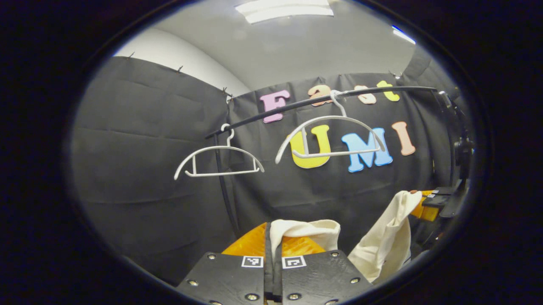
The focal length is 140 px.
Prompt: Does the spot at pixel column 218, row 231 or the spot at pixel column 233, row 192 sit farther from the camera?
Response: The spot at pixel column 233, row 192

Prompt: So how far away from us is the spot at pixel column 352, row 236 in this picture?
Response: 24.9 inches

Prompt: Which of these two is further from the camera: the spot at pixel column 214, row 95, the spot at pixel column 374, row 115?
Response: The spot at pixel column 214, row 95

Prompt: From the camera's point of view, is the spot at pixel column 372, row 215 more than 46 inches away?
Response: No

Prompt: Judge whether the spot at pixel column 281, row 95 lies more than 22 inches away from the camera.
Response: Yes

